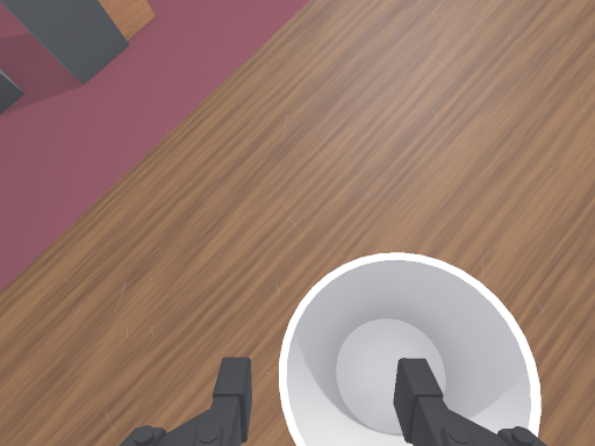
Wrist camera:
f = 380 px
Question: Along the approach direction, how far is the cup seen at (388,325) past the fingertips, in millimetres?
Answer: 80 millimetres.

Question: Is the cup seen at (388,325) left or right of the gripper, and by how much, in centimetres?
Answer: Right by 4.3 centimetres.

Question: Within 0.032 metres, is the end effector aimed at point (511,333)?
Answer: No.

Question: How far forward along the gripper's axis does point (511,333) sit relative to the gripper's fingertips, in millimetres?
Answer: 16 millimetres.

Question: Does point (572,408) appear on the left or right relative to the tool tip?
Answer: Right.

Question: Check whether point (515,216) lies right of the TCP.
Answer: Yes.

